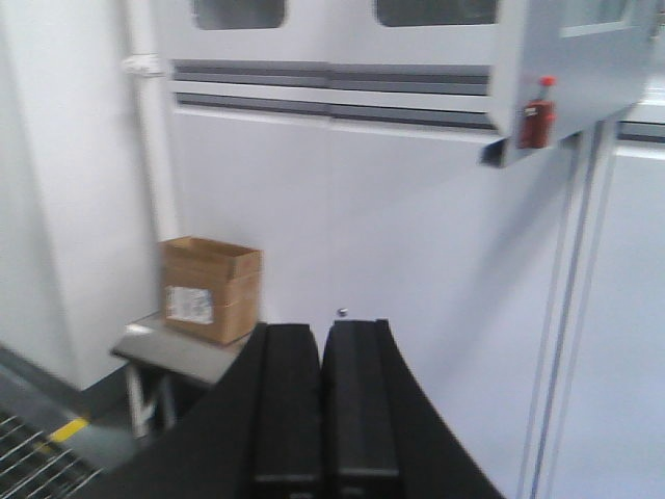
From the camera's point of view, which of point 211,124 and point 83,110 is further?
point 83,110

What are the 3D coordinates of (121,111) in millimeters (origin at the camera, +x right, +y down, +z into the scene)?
(-522, -299, 1345)

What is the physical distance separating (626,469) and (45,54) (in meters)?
1.418

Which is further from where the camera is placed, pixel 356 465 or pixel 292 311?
pixel 292 311

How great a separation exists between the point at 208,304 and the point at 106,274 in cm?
42.2

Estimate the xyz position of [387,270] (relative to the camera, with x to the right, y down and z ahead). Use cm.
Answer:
(13.0, 8.8, 101.2)

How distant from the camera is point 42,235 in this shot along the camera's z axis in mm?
1280

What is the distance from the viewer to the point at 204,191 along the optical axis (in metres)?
1.261

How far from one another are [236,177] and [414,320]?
511 mm

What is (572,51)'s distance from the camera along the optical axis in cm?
45.2

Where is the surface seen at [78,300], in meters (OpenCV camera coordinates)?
(-0.641, 0.197, 1.362)

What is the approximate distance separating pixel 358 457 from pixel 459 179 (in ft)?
2.728

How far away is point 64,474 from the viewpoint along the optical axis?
1031 mm

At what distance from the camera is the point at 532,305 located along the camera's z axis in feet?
2.828

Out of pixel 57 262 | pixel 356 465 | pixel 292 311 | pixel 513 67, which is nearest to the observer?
pixel 356 465

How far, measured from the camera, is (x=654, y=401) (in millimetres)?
797

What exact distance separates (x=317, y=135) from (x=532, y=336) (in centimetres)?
53.7

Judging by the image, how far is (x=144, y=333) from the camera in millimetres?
1217

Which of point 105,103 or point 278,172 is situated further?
point 105,103

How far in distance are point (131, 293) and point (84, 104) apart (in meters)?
0.542

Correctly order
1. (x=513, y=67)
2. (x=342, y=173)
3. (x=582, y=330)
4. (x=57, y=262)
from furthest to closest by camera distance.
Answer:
(x=57, y=262)
(x=342, y=173)
(x=582, y=330)
(x=513, y=67)

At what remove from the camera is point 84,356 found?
4.637 ft

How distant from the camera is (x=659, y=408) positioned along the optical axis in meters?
0.795
